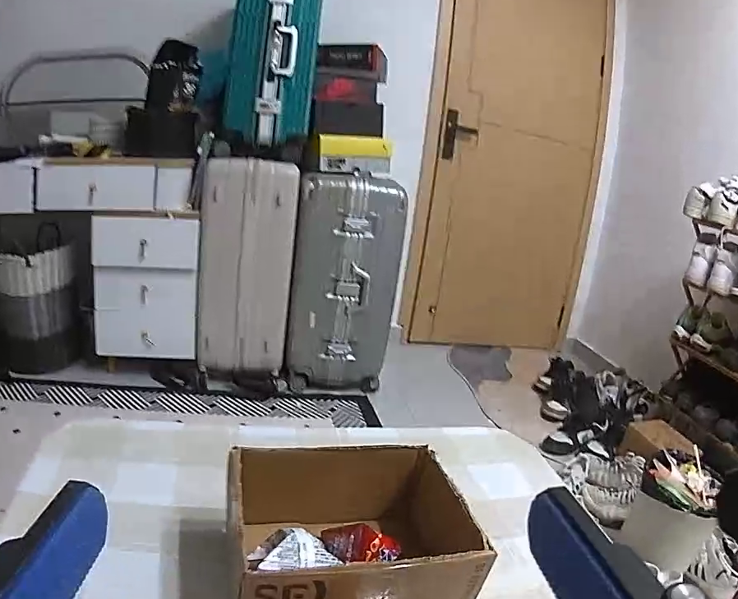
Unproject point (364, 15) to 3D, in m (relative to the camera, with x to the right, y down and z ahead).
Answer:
(0.007, -1.268, 2.024)

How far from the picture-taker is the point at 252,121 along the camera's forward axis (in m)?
1.674

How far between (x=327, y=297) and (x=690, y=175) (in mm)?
1752

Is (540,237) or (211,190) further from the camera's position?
(540,237)

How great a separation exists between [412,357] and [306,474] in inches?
71.46

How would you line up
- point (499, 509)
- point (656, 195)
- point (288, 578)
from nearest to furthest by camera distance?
point (288, 578)
point (499, 509)
point (656, 195)

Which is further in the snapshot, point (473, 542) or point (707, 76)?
point (707, 76)

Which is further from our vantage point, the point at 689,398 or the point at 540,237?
the point at 540,237

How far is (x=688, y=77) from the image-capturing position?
1929 mm

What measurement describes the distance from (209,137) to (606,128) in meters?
2.042

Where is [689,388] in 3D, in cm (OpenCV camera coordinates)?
(128.9, 31.6, 172.9)

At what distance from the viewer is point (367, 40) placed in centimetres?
206.5

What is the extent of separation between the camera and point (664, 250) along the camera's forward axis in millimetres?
2149

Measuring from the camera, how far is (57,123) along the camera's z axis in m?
1.729

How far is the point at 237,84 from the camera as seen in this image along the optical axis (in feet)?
5.350

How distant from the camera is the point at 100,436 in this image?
610 millimetres

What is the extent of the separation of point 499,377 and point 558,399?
298 mm

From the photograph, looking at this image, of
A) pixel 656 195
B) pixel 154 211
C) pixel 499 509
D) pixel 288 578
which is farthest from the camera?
pixel 656 195

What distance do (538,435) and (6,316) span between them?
6.580ft

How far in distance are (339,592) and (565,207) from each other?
2535mm

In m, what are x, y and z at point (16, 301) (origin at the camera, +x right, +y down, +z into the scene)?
(-1.257, -0.019, 1.518)

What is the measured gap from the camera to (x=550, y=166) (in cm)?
245.9

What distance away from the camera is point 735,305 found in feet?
5.110
